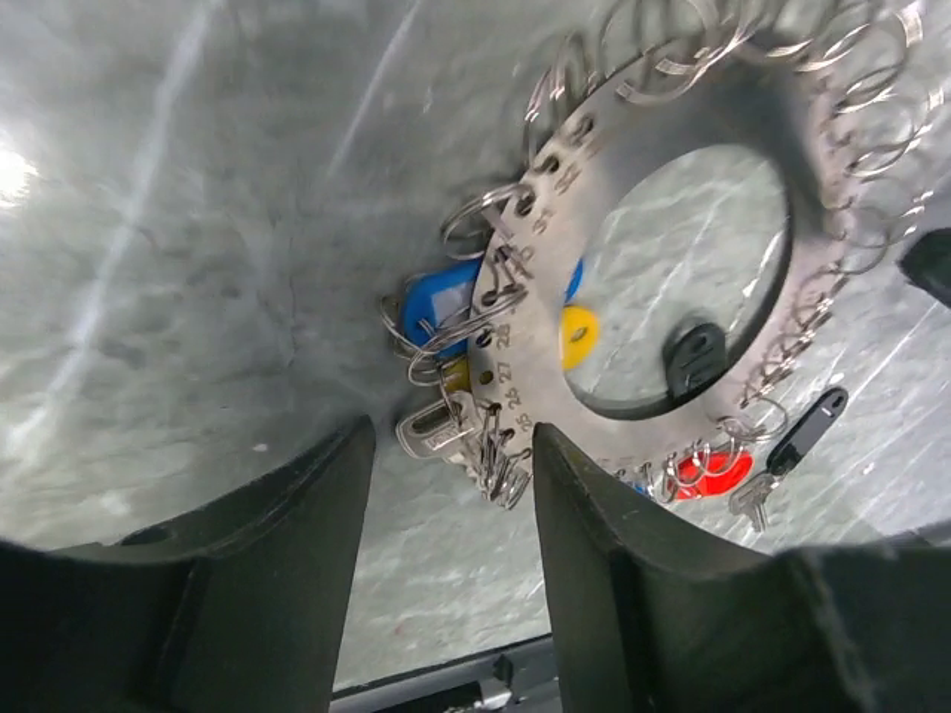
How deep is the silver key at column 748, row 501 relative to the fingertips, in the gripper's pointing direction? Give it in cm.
I'd say 4.2 centimetres.
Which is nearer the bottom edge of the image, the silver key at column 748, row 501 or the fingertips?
The silver key at column 748, row 501 is nearer the bottom of the image than the fingertips.
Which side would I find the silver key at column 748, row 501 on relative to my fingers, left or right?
It's right for the silver key at column 748, row 501.
